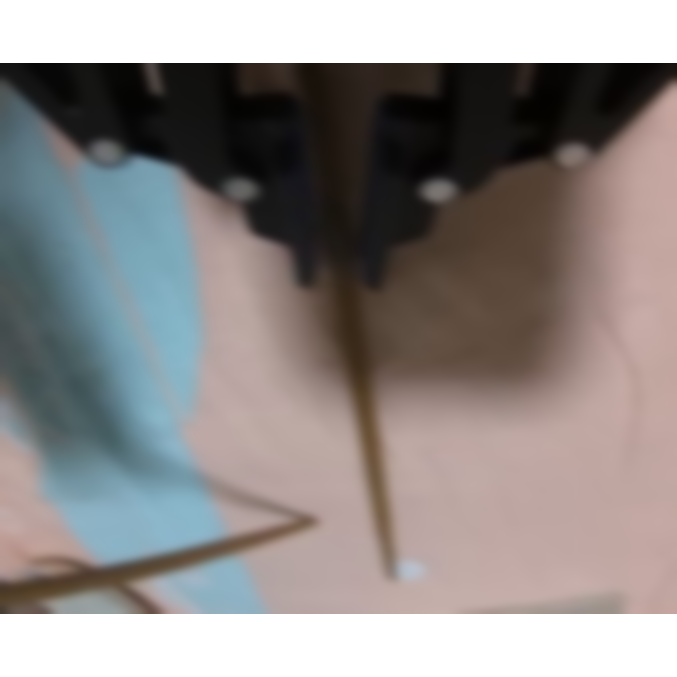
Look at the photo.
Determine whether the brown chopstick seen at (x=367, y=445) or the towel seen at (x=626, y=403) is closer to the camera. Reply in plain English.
The towel is the nearer one.
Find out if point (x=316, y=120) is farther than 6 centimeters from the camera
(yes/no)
Yes
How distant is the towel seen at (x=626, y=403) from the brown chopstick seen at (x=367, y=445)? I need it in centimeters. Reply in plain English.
~10.0 centimeters
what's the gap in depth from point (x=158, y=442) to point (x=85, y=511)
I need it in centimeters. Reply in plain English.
Depth difference is 6.7 centimeters.
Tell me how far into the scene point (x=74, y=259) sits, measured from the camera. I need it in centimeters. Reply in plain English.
I'd estimate 15.2 centimeters.
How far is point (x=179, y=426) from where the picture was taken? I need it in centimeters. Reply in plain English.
Point (x=179, y=426) sits about 18.8 centimeters away.
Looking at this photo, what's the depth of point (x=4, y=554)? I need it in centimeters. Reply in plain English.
It's roughly 32.5 centimeters from the lens.
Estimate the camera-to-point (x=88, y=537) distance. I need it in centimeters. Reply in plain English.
Close to 29.2 centimeters.
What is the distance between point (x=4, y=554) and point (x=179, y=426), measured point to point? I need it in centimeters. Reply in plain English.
Roughly 37.1 centimeters.
